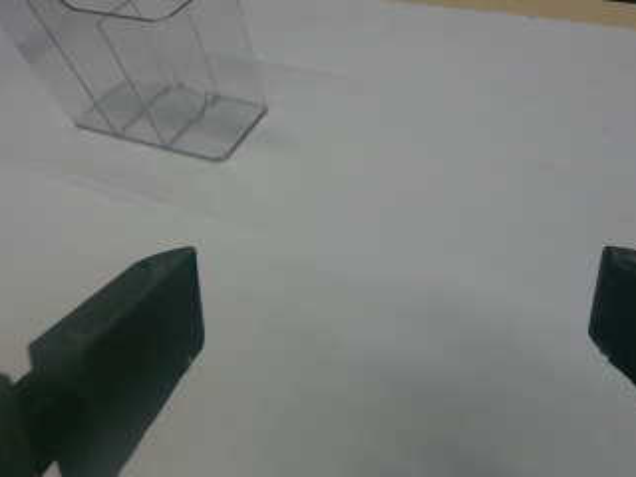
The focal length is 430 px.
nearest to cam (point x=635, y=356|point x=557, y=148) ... Point x=635, y=356
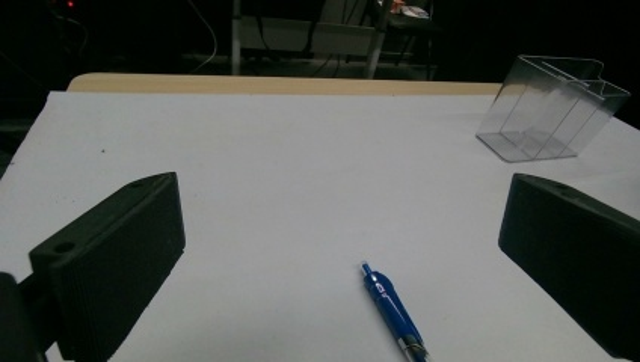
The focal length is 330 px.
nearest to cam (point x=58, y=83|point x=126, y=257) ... Point x=126, y=257
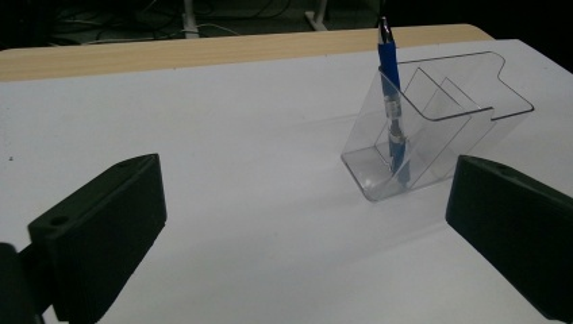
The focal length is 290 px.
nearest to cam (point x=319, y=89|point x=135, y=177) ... Point x=135, y=177
